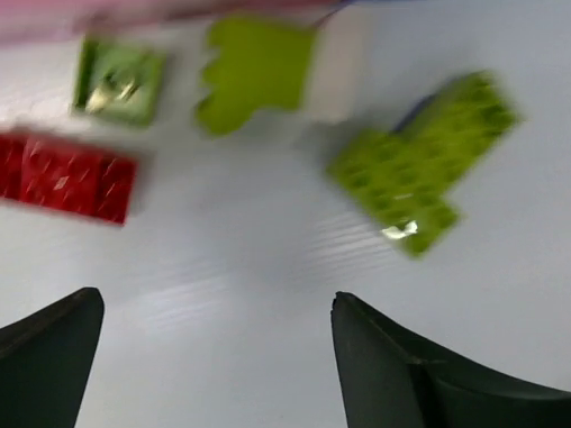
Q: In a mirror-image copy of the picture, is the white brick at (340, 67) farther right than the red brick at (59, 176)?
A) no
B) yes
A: A
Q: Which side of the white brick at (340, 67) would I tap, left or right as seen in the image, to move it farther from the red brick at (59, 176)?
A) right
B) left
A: B
